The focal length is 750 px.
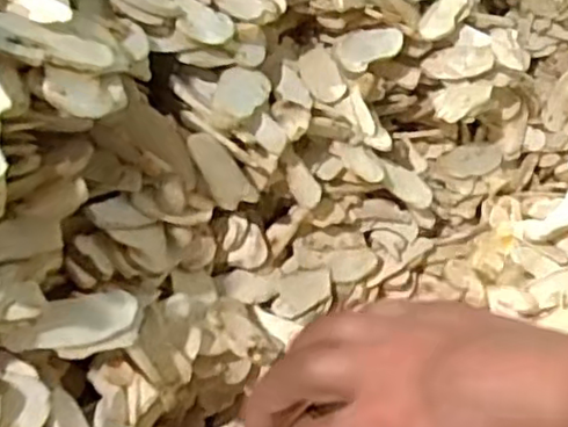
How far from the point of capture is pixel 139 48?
0.342m

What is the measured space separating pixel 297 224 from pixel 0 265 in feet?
0.522

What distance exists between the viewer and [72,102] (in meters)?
0.289

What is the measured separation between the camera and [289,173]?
393 mm

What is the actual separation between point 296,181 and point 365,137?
0.048 meters

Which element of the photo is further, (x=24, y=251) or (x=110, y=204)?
(x=110, y=204)

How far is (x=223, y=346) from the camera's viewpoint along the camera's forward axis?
14.61 inches

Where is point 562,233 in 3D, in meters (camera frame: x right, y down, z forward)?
(0.167, 0.013, 0.433)

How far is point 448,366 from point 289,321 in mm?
117

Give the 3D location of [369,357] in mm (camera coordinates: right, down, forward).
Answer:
(36, 60, 320)

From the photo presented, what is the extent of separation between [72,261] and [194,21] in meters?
0.128

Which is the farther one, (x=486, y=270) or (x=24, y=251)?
(x=486, y=270)

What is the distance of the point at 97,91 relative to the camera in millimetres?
301

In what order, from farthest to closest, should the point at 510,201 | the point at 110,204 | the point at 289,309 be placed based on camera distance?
the point at 510,201, the point at 289,309, the point at 110,204

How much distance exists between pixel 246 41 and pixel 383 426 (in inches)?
7.86

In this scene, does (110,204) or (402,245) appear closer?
(110,204)

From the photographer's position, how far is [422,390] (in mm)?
301

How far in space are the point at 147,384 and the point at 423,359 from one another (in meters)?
0.115

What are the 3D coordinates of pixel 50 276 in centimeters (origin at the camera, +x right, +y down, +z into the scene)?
(-9.2, 2.4, 32.5)

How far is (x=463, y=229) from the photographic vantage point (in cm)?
45.9

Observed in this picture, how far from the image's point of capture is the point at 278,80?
0.425 metres

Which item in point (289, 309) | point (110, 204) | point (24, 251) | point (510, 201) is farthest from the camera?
point (510, 201)

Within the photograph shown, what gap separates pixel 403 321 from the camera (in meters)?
0.333
